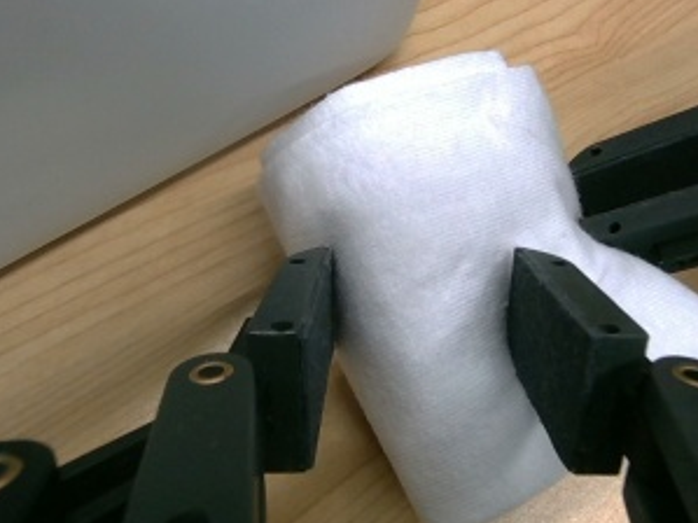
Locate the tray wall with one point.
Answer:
[110, 110]

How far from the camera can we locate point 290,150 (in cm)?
14.4

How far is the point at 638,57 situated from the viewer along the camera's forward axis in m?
0.277

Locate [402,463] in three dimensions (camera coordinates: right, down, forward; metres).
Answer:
(0.016, 0.060, 0.149)

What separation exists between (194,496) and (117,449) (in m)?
0.025

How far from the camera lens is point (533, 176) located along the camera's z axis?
15.0cm

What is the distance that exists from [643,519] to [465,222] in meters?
0.083

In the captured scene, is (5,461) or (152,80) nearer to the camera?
(5,461)

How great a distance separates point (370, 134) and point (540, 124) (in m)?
0.058

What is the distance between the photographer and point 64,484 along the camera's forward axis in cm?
6.9

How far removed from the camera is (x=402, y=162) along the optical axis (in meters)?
0.140

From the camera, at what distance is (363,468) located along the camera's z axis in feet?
0.552

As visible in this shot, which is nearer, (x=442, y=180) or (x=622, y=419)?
(x=622, y=419)

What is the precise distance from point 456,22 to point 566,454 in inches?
9.14

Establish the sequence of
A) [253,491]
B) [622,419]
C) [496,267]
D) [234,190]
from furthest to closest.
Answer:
[234,190] > [496,267] > [622,419] > [253,491]

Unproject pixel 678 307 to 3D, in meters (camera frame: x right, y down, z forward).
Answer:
(0.109, 0.015, 0.162)

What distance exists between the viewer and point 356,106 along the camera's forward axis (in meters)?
0.141

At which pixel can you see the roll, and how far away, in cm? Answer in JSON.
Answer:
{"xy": [437, 297], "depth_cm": 13.2}

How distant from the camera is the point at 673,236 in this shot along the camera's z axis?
16.3 centimetres
